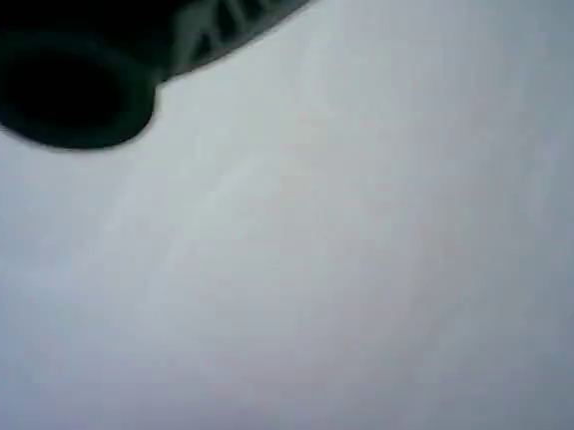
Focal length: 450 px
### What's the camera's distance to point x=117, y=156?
24.8 centimeters

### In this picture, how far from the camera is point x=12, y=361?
25.1 centimeters

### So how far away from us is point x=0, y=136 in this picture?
24.0 centimeters

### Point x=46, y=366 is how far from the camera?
25.3 centimeters

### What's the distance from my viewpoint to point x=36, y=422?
25.5 centimeters

